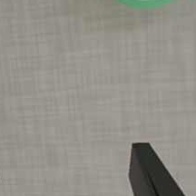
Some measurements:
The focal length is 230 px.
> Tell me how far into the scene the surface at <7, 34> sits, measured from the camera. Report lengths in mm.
216
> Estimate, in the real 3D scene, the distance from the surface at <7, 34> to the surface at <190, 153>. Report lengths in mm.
202
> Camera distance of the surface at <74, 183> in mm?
229
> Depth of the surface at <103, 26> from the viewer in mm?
207
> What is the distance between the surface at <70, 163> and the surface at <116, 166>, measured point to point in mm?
46
